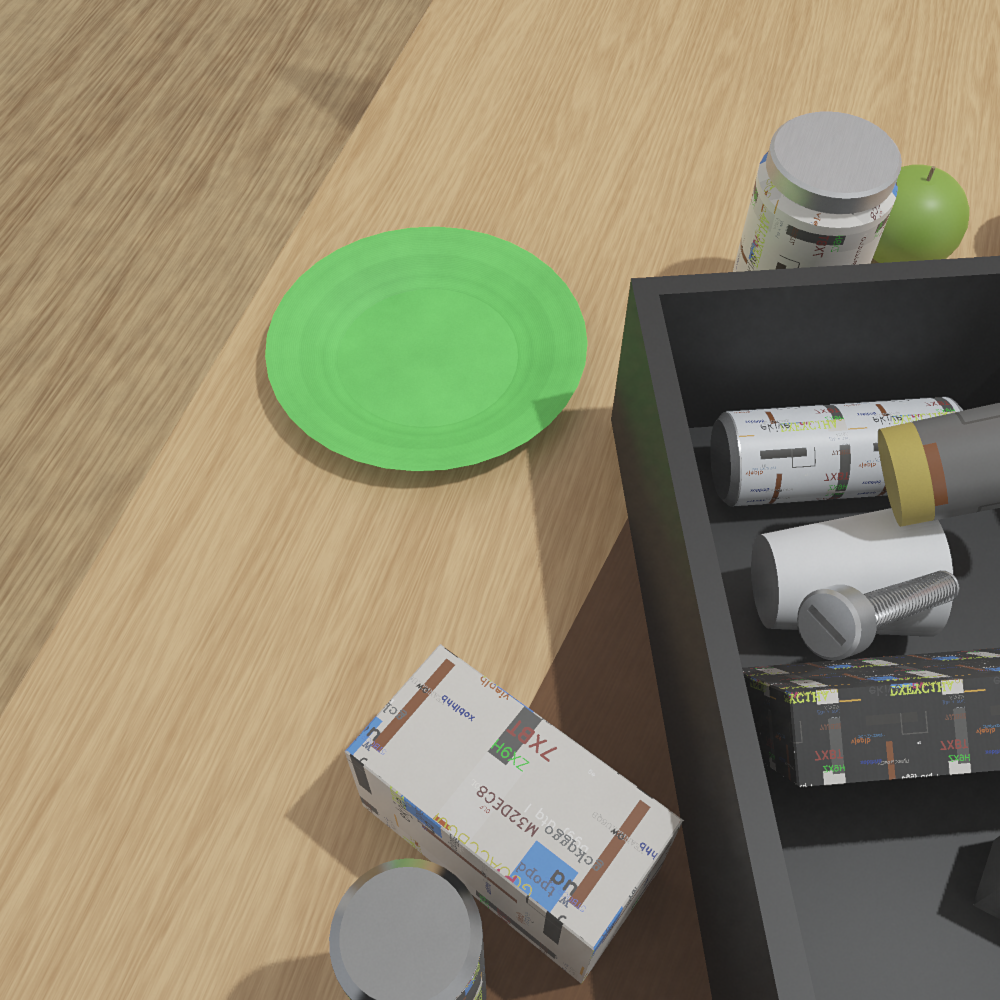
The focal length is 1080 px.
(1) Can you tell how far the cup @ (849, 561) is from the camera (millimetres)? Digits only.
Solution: 531
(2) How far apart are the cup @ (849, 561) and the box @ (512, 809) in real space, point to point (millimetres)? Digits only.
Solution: 209
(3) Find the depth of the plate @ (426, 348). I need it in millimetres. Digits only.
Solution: 687
